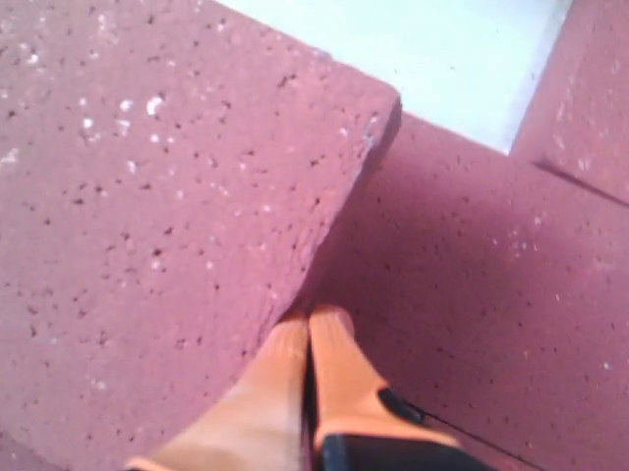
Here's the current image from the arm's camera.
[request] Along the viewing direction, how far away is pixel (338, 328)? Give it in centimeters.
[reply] It's roughly 10.3 centimeters from the lens.
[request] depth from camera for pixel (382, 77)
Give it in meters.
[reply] Roughly 0.273 meters.
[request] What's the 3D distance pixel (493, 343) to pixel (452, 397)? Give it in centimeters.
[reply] They're about 3.0 centimeters apart.
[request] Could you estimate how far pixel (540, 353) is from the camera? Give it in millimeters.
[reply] I'd say 216 millimeters.
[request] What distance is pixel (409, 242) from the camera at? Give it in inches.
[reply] Somewhere near 8.7 inches.
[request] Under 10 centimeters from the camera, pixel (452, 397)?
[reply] no
